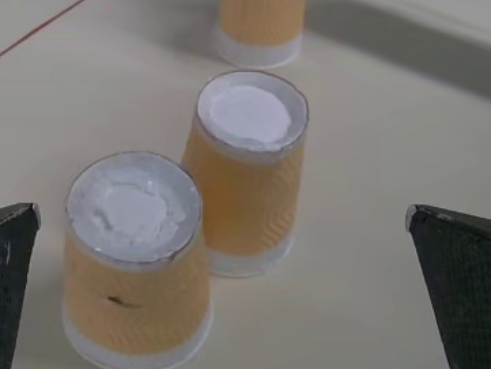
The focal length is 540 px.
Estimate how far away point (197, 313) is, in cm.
23.7
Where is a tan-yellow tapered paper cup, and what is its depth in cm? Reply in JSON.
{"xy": [245, 147], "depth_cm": 23.0}
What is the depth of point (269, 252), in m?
0.28
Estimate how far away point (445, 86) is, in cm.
39.0
